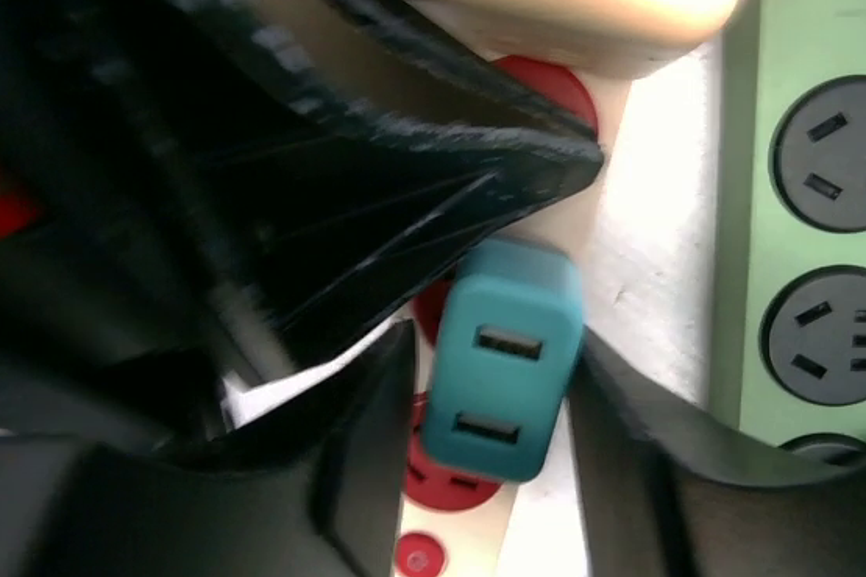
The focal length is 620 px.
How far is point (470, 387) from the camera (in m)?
0.119
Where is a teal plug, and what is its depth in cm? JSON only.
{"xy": [511, 325], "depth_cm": 11.6}
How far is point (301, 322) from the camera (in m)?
0.107
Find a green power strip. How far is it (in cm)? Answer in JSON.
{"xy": [844, 42], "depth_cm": 13.9}
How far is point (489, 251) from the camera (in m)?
0.133
